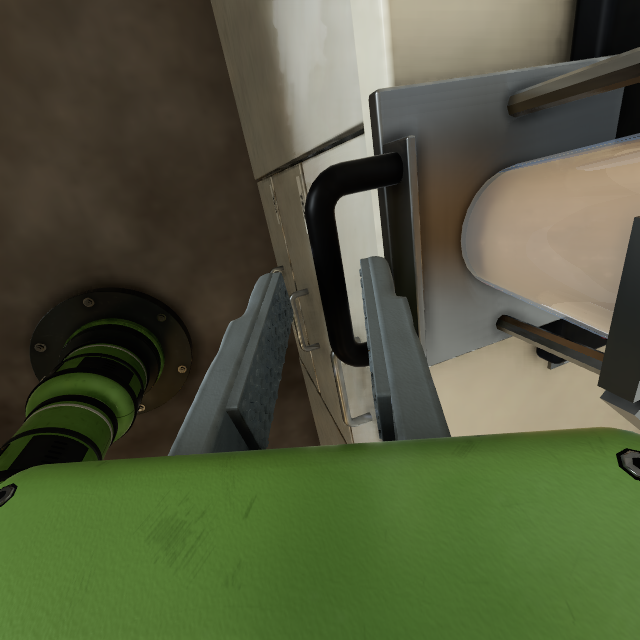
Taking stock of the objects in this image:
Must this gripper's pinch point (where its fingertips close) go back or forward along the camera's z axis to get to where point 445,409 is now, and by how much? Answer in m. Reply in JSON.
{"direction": "forward", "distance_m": 0.100}

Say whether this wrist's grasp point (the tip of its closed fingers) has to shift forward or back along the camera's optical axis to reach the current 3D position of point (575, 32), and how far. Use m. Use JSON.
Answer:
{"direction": "forward", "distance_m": 0.023}

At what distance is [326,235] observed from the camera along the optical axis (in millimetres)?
121

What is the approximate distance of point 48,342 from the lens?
86.6 centimetres

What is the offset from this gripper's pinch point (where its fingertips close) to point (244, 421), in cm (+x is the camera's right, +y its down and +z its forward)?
(-2.2, 4.7, -6.7)

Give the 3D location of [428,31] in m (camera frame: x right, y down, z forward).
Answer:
(0.052, -0.138, 0.149)

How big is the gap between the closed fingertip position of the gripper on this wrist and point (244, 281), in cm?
91.4

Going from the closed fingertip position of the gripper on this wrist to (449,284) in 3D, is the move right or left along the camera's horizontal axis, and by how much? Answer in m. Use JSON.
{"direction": "right", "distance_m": 0.067}

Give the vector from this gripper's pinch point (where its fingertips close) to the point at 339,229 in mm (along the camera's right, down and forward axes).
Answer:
(18, -76, 191)

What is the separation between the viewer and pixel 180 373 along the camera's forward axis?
1.010 meters

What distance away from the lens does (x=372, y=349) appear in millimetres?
82

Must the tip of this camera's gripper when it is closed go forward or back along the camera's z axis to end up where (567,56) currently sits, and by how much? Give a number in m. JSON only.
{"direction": "forward", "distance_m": 0.030}

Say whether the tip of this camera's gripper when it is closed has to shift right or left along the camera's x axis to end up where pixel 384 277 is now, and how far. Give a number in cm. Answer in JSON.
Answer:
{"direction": "right", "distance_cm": 2.0}

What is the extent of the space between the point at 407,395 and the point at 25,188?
109.1 cm

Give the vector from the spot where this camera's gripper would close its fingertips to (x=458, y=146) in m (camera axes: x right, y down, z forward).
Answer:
(0.060, -0.057, -0.003)

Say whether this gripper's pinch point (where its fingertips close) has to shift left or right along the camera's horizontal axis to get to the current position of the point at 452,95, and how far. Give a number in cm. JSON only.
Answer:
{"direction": "right", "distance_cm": 5.4}

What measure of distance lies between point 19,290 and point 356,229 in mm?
1014

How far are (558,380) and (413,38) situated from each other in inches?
11.13

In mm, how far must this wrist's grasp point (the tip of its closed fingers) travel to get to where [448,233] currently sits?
66

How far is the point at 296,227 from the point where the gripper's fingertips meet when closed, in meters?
0.411
